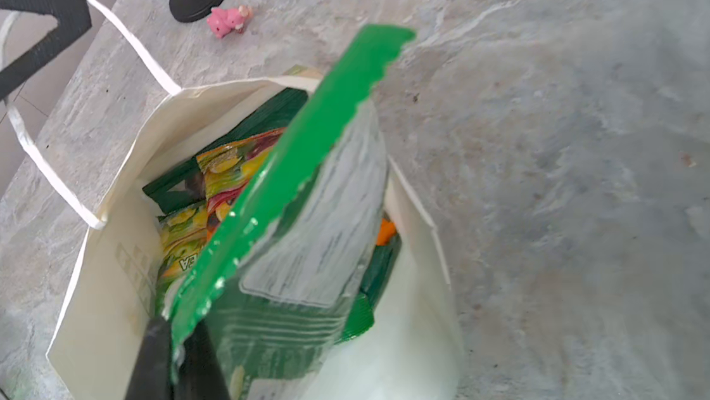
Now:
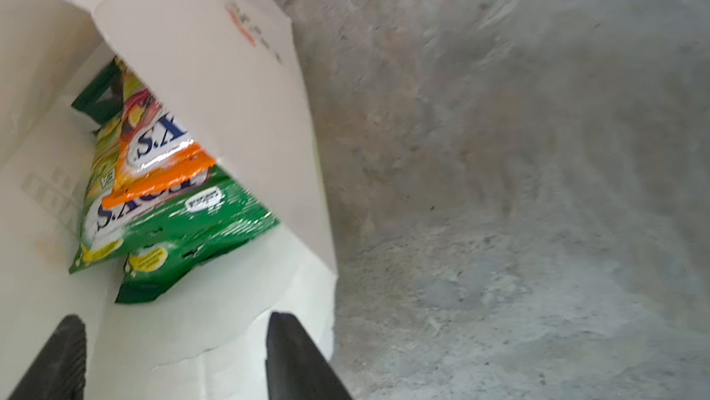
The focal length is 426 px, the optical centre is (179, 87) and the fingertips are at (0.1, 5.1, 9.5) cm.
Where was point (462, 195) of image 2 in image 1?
[523, 359]
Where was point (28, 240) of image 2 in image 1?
[121, 308]
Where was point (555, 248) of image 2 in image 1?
out of view
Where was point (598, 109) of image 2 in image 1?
[639, 309]
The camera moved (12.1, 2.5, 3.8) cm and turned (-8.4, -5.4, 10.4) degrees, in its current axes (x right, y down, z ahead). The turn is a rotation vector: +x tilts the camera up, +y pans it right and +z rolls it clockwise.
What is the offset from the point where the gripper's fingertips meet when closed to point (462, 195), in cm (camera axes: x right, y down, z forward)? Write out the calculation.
In image 1: (523, 359)
Lens distortion: small
Without the rotation = (523, 359) rotated by (8.4, 5.4, -10.4) degrees = (607, 229)
Parallax in x = 607 − 462 = 145 px
Pixels from centre = 607 − 179 = 428 px
Depth = (focal length × move right − pixels from centre × move ahead) ÷ parallax = (426 × 12.1 − 428 × 3.8) ÷ 145 = (5154.6 − 1626.4) ÷ 145 = 3528.2 ÷ 145 = 24.3 cm
Right of the camera ≈ 16.2 cm
Down from the camera ≈ 5.7 cm
From the fingertips = (right, down, depth) − fingertips = (16.2, 5.7, 24.3) − (0.1, 5.1, 9.5) = (16.1, 0.6, 14.8) cm
Is that point where the fingertips would close? no
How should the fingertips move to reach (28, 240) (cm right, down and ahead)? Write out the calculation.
In image 1: (121, 308)
Lens distortion: small
Without the rotation = (121, 308) rotated by (8.4, 5.4, -10.4) degrees = (196, 236)
Parallax in x = 196 − 28 = 168 px
Pixels from centre = 196 − 179 = 17 px
Depth = (focal length × move right − pixels from centre × move ahead) ÷ parallax = (426 × 12.1 − 17 × 3.8) ÷ 168 = (5154.6 − 64.6) ÷ 168 = 5090 ÷ 168 = 30.3 cm
Right of the camera ≈ -10.6 cm
Down from the camera ≈ 10.1 cm
From the fingertips = (right, down, depth) − fingertips = (-10.6, 10.1, 30.3) − (0.1, 5.1, 9.5) = (-10.7, 5.0, 20.8) cm
Is that point where the fingertips would close? no
